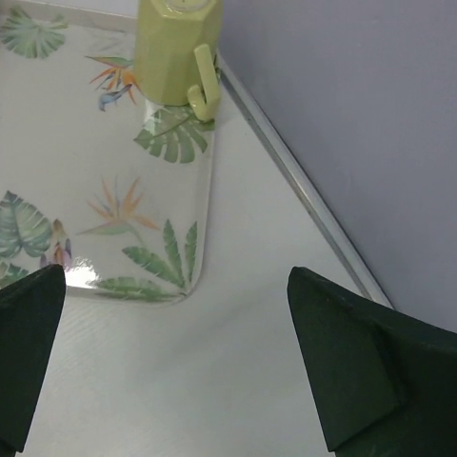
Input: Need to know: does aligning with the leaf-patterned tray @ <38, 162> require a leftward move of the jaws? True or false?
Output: True.
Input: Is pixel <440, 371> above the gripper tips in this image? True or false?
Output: False.
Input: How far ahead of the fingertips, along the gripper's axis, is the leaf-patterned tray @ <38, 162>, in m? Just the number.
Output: 0.204
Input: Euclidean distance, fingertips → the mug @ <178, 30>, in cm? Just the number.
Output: 23.7
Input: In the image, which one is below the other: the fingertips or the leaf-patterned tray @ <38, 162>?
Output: The fingertips.
